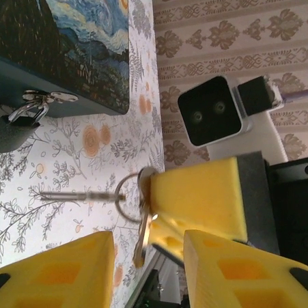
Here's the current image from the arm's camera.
In this wrist-cam shot, should you move up or down to point straight at the box at (x=46, y=35)?
Up

Please say if the box at (x=46, y=35) is on the left or right of the tool.
Left

Along the approach vector, what's the offset from the TCP to the box at (x=46, y=35)?
About 7.9 cm

